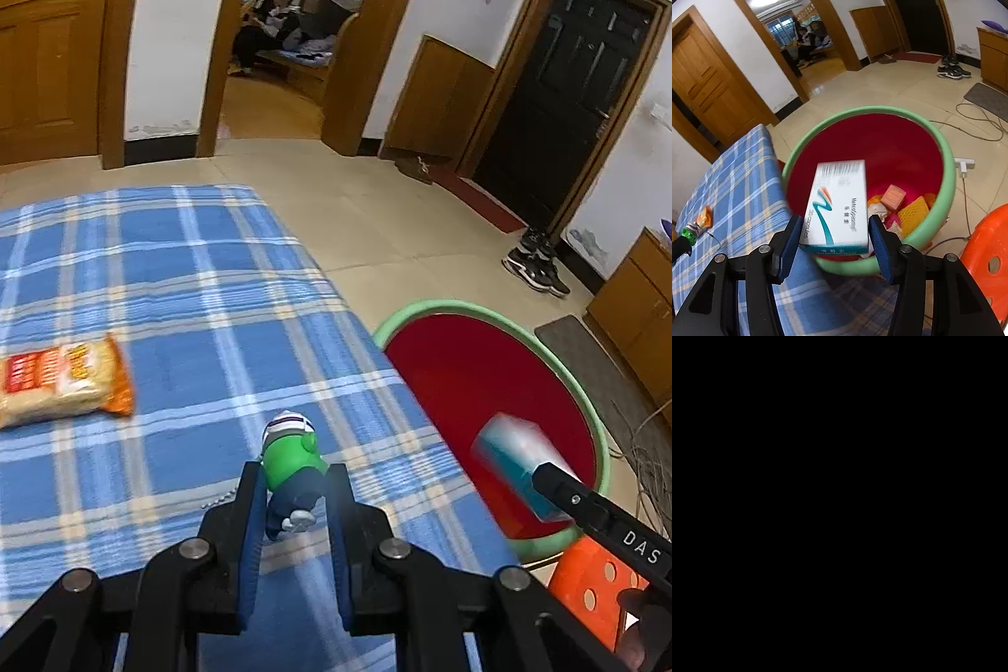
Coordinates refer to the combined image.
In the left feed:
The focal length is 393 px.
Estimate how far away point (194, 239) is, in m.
0.30
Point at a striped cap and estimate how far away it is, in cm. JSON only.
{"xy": [288, 423], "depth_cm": 13.7}
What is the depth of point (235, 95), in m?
2.58
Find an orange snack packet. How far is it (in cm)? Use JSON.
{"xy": [50, 385], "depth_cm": 17.1}
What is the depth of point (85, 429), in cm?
18.3
